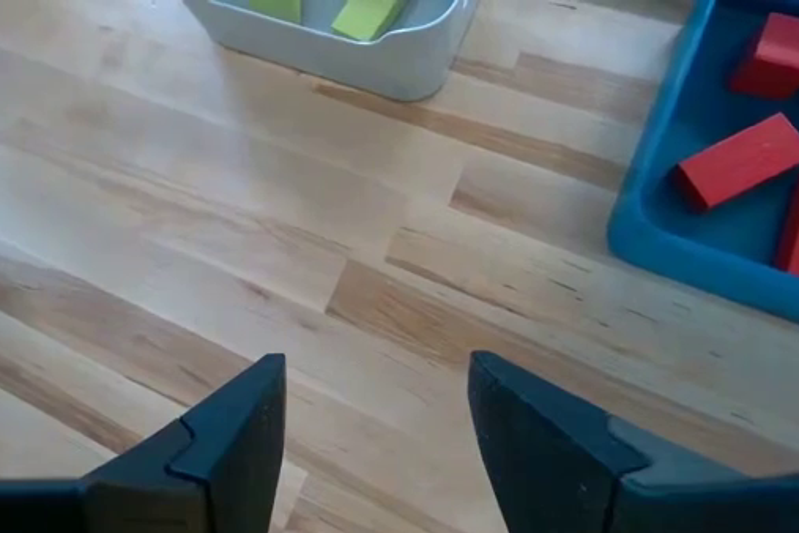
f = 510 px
[request] Trimming the image upward from its lower edge, which of the orange-red block at (768, 149) or the yellow-green block at (372, 24) is the first to be trimmed off?
[reply] the orange-red block
[request] For an observer opposite the camera and looking at it, does the dark red block at (782, 63) appear to the left of the yellow-green block at (372, 24)?
[reply] yes
[request] If the dark red block at (782, 63) tows the yellow-green block at (372, 24) behind it, which way is the pair heading in the image, right or left?
[reply] right
[request] Which way should the camera turn, right or left, for the orange-red block at (768, 149) to still be visible after whatever is at the centre of the current view has left the frame?
[reply] right
